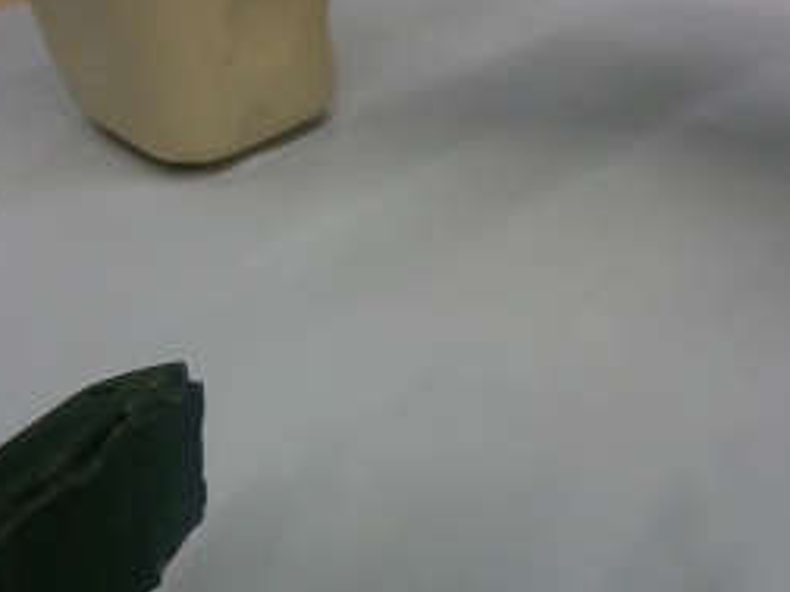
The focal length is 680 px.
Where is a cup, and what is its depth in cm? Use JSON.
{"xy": [192, 61], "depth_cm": 21.6}
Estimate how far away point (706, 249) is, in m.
0.235
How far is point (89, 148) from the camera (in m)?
0.256
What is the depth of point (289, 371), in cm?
18.7
